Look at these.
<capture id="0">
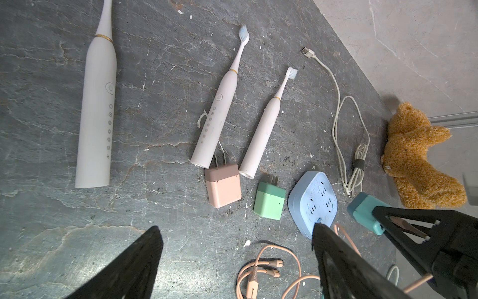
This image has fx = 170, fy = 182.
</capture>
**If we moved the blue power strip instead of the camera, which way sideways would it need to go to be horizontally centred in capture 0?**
left

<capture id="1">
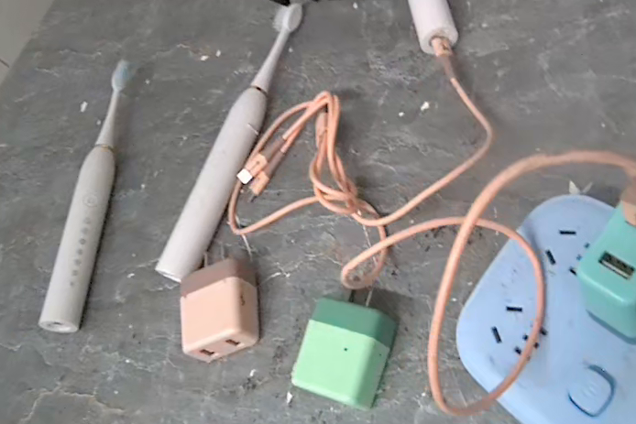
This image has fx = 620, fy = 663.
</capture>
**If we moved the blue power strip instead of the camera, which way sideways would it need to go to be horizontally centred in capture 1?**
left

